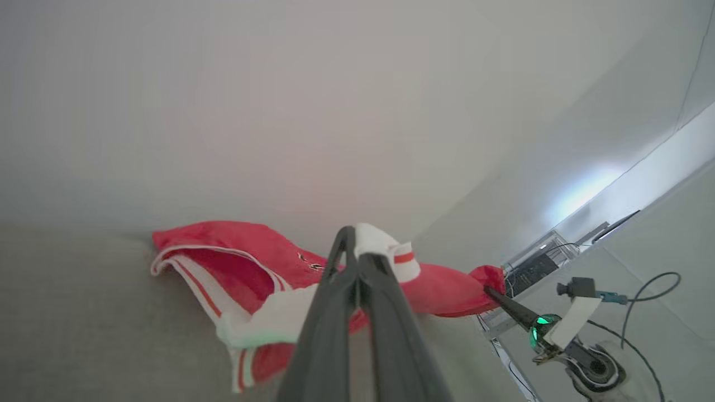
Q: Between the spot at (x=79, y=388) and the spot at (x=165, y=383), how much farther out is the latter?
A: 3.3 centimeters
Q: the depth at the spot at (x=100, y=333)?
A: 17.7 centimeters
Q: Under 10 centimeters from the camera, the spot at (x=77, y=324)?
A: No
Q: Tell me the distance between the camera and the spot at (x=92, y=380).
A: 15.6 centimeters
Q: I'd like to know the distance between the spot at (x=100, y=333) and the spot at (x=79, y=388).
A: 3.6 centimeters
